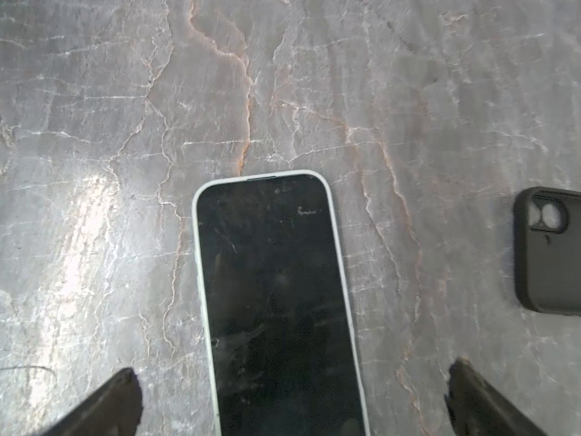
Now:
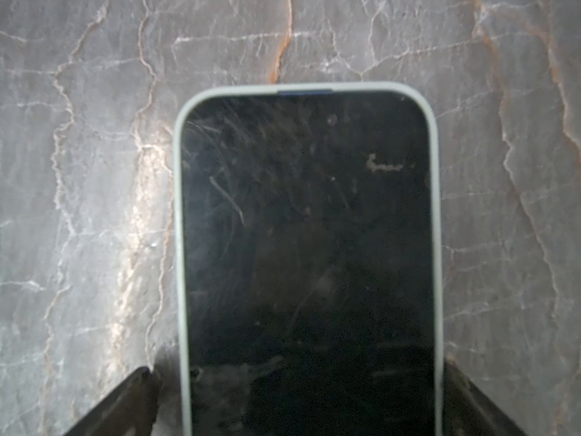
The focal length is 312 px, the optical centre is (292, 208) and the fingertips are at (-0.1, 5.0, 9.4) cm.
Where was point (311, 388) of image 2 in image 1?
[282, 339]
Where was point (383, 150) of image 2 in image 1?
[305, 204]
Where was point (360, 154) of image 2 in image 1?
[293, 207]
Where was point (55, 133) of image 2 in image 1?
[107, 196]
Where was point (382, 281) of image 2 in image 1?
[313, 272]
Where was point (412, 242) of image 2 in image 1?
[326, 250]
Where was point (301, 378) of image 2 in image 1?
[276, 335]
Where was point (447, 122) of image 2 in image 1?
[335, 187]
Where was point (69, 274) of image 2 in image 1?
[113, 283]
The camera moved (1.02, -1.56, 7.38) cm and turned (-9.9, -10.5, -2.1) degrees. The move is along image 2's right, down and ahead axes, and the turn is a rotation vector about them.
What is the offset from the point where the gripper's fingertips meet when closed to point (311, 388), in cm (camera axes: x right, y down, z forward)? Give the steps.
Match in image 1: (282, 339)
Lens distortion: small
With the camera's turn undone = (282, 339) rotated by (9.9, 10.5, 2.1) degrees = (335, 281)
Disparity in y = 281 − 388 = -107 px
Pixels from centre = 281 − 208 = 73 px
Depth = (focal length × move down − pixels from centre × move ahead) / disparity = (312 × (-1.56) − 73 × 7.38) / (-107) = (-486.72 − 538.74) / (-107) = -1025.46 / (-107) = 9.6 cm
Right of the camera ≈ 0.6 cm
Down from the camera ≈ 5.2 cm
Offset = (right, down, depth) − fingertips = (0.6, 5.2, 9.6) − (-0.1, 5.0, 9.4) = (0.7, 0.2, 0.2) cm
Between the fingers? yes
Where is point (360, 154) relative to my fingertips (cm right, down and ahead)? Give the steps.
Match in image 1: (293, 207)
Lens distortion: small, but non-square pixels can throw off triangulation
Depth ≈ 9.3 cm
Right of the camera = (x − centre x) × depth / focal length = (360 − 292) × 9.3 / 312 = 2.0 cm
Down from the camera = (y − centre y) × depth / focal length = (154 − 208) × 9.3 / 312 = -1.6 cm
Offset = (right, down, depth) − fingertips = (2.0, -1.6, 9.3) − (-0.1, 5.0, 9.4) = (2.1, -6.6, -0.1) cm
Between the fingers? no
